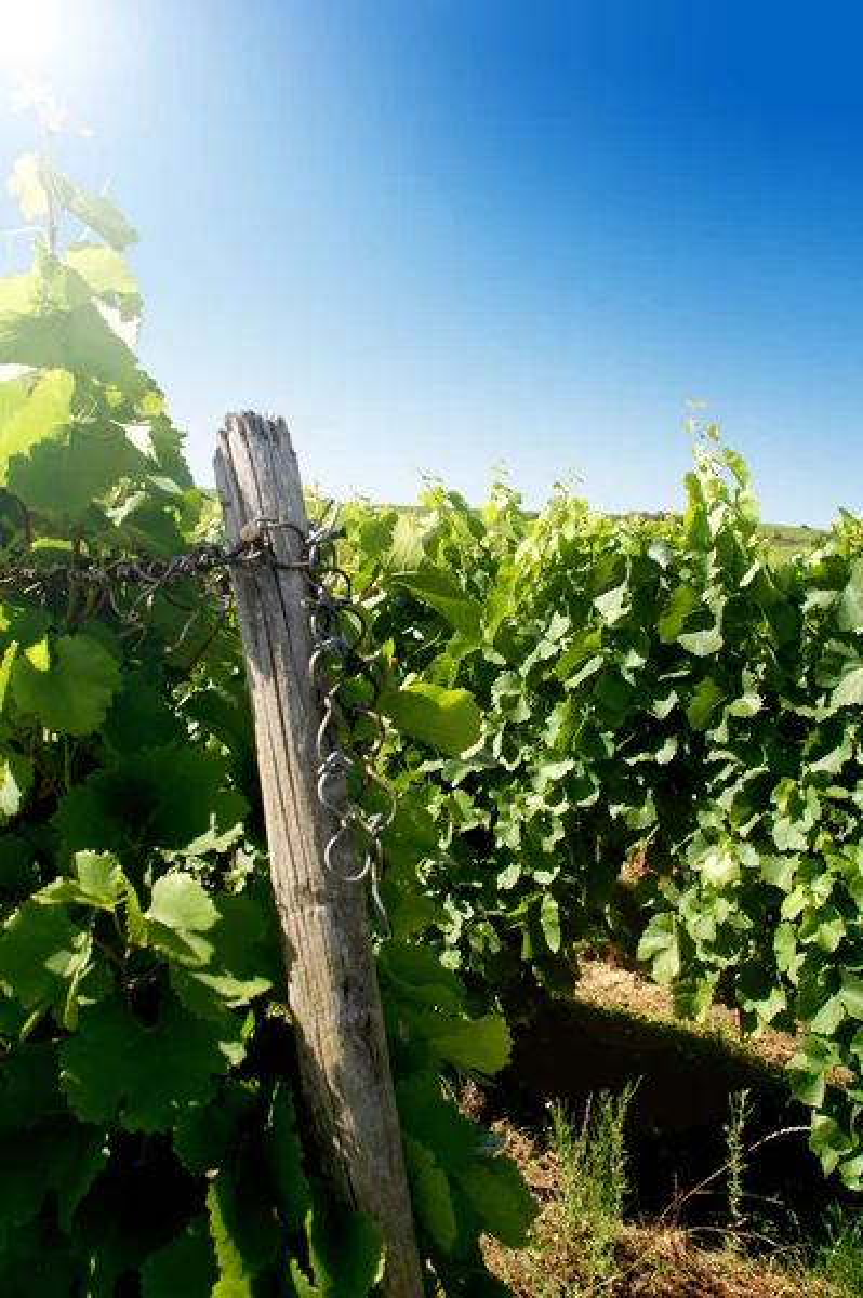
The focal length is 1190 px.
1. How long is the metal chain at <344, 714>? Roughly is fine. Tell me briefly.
Best guess, 12 inches.
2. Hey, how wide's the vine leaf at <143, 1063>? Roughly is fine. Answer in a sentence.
That'd be about 5 inches.
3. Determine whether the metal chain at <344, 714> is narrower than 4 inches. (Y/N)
Y
